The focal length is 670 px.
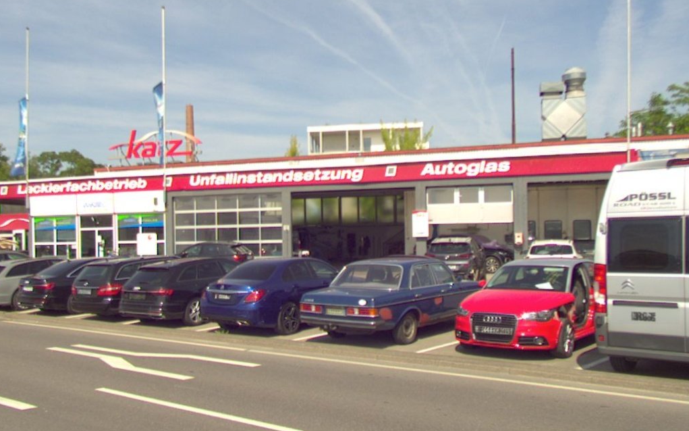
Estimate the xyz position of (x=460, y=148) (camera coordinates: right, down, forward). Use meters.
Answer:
(5.42, -3.09, 32.95)

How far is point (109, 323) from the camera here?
46.0 feet

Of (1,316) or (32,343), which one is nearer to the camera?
(32,343)

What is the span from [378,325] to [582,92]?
31027 millimetres

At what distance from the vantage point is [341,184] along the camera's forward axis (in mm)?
28176

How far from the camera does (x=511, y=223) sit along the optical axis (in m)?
32.5

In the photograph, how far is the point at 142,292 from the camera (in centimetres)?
1413

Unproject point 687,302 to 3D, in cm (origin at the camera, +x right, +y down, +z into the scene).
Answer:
(391, 98, 821)

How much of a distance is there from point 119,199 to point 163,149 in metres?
3.25

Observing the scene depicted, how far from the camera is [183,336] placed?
12454mm

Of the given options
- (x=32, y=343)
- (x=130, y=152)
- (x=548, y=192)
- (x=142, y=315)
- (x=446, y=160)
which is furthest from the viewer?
(x=130, y=152)

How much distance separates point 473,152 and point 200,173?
13.0 metres

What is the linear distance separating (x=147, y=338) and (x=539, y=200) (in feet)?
77.2

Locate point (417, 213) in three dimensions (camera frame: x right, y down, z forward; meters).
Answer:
(3.46, -0.05, 33.52)

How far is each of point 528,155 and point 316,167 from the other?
27.2 ft

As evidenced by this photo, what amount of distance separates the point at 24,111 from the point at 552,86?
28.2 meters

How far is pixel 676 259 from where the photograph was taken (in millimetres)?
8310

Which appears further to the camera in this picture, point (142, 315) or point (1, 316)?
point (1, 316)

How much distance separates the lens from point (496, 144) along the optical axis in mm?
32658

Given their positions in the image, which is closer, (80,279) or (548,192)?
(80,279)

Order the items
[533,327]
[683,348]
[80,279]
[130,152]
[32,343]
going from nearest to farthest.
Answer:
[683,348], [533,327], [32,343], [80,279], [130,152]

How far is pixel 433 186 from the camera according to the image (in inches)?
1084

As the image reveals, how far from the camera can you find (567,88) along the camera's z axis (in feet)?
128
